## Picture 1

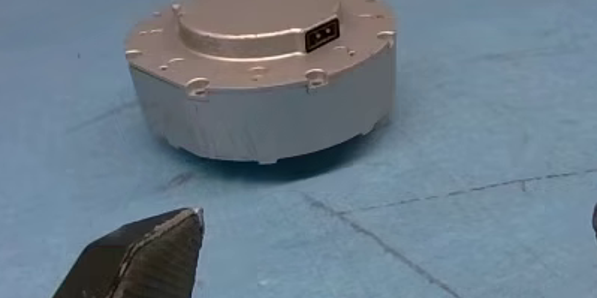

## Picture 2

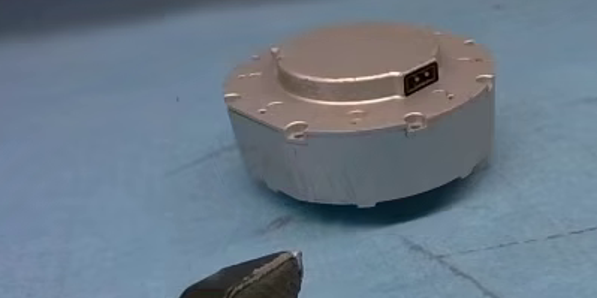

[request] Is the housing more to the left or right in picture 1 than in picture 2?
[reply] Left
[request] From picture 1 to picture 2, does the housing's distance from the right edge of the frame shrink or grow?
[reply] Shrink
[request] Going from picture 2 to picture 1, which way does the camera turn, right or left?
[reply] Right
